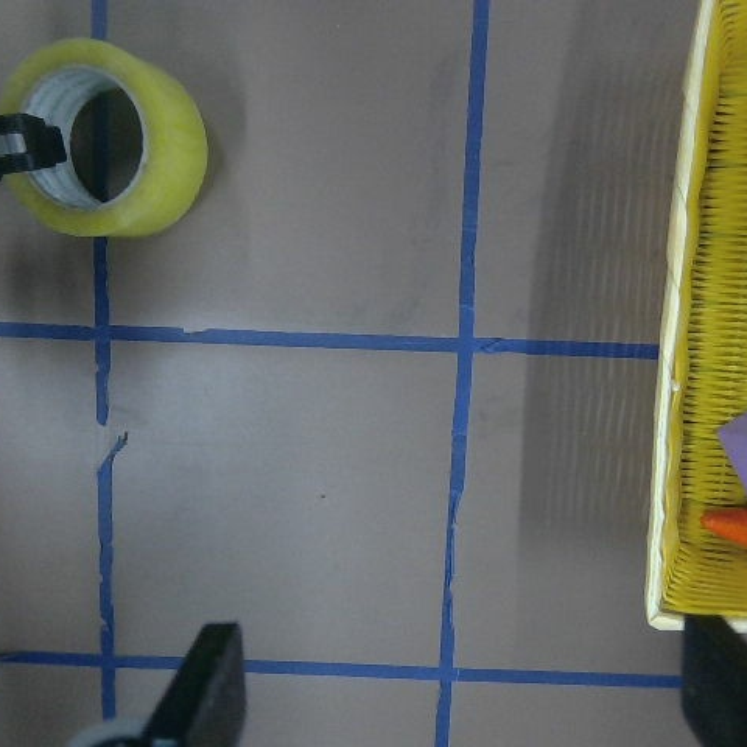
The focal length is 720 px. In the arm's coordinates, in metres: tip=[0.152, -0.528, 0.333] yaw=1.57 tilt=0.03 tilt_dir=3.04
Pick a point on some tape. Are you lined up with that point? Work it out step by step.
Tape: pixel (67, 73)
Where the gripper would land: (425, 423)
Error right in the picture ≈ -0.201 m
Error up in the picture ≈ 0.216 m
Picture right, in the arm's axes = (cos(yaw), sin(yaw)) = (cos(1.57), sin(1.57)) = (0.001, 1.000)
Picture up, in the arm's axes = (-sin(yaw), cos(yaw)) = (-1.000, 0.001)
Move = error right · picture right + error up · picture up = -0.201 · (0.001, 1.000) + 0.216 · (-1.000, 0.001) = (-0.216, -0.201) m
New position = tip + move = (0.152, -0.528) + (-0.216, -0.201) = (-0.064, -0.729) m
Length of the move = √((-0.216)² + (-0.201)²) = 0.295 m
Lined up (within 0.02 m)? 0.295 ≥ 0.02, so no
